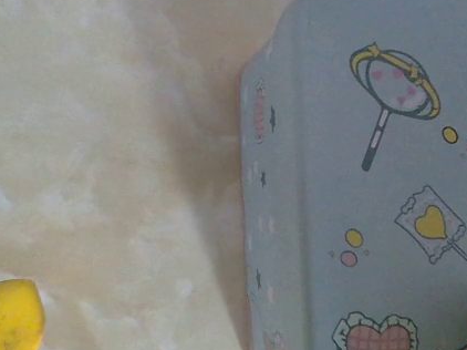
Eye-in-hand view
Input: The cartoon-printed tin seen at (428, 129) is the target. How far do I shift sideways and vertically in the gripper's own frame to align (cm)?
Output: right by 3.6 cm; up by 3.4 cm
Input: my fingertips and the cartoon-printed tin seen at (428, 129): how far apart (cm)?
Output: 5.3 cm
